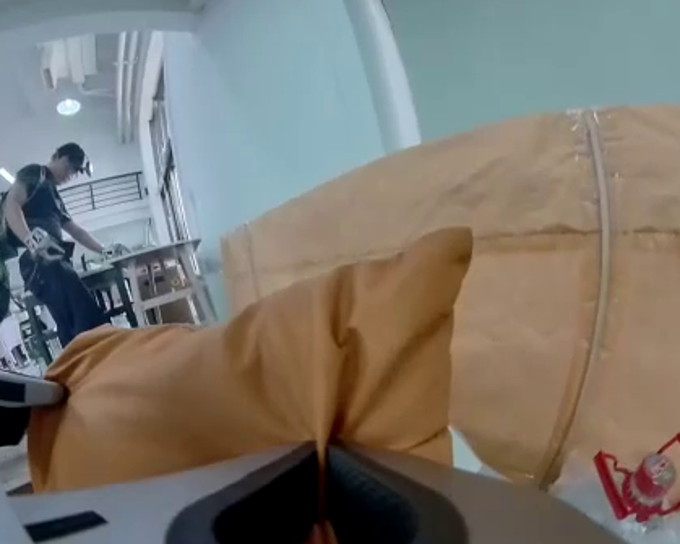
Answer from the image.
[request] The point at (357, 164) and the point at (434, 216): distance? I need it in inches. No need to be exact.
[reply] I get 11 inches.
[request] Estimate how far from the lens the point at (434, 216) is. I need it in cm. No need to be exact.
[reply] It's about 53 centimeters away.
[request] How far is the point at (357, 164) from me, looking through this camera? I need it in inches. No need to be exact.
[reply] 27 inches, roughly.
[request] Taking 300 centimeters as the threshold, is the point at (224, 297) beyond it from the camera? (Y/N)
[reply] N.
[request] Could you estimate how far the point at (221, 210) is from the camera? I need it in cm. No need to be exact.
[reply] Somewhere near 152 centimeters.
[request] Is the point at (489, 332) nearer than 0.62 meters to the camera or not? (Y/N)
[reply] Y.
